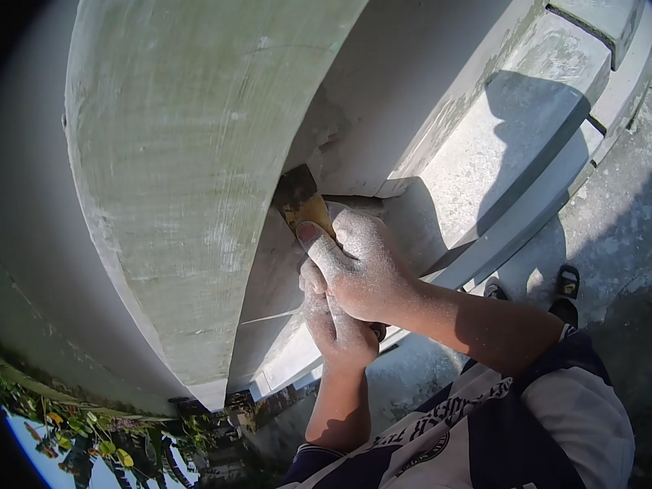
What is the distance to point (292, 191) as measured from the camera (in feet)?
0.641

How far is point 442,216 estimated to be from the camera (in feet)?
0.810

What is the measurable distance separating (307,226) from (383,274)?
0.071m

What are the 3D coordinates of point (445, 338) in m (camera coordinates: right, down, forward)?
(0.105, 0.085, 0.194)

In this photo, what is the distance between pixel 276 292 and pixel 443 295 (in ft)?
0.757

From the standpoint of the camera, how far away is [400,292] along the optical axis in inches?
7.27

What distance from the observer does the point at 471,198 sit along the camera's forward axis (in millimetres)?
215

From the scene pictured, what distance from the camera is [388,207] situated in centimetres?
30.0

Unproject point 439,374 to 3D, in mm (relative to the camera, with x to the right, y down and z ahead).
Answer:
(732, 867, 1373)

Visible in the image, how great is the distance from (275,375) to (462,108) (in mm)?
873

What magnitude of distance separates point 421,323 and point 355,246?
87mm

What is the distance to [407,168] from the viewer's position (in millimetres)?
245

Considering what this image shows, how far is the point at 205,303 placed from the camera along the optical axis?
13.4 centimetres

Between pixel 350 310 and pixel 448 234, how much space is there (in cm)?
13.8

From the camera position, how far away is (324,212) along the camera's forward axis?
20.5 centimetres

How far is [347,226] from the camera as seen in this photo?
19.1 cm

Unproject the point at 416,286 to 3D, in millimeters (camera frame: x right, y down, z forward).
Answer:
(74, 35, 195)

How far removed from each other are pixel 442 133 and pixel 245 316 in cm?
38.0
